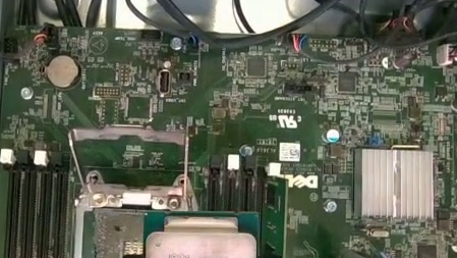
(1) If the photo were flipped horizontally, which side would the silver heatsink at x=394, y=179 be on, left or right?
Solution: left
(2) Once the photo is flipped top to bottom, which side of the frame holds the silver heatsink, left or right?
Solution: right
